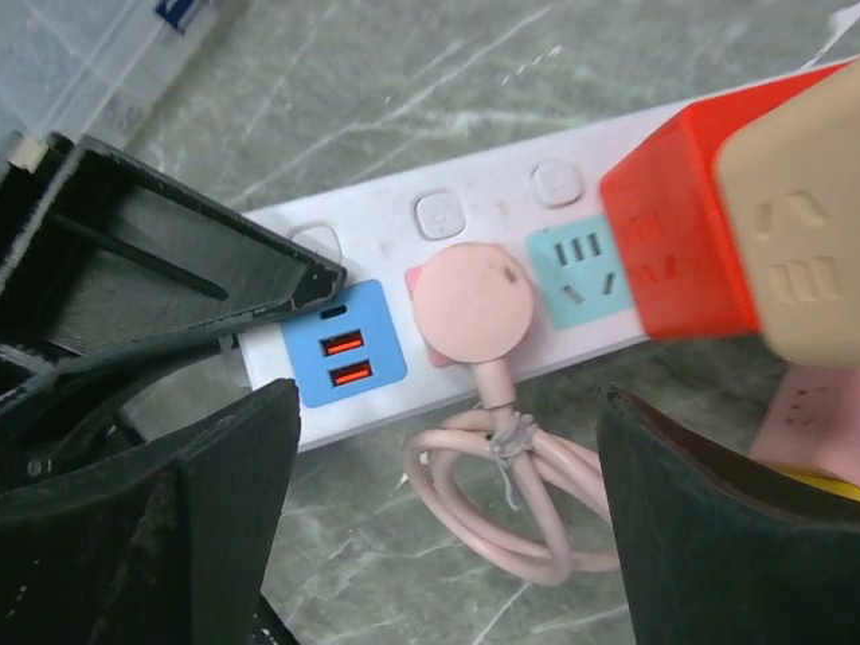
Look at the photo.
Q: how far r the fingers from the red cube adapter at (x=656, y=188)
I need it in centimetres. Round it.
A: 8 cm.
Q: Distance from the end of the fingers to the long white power strip, please. I need it in centimetres. Round it.
A: 8 cm.
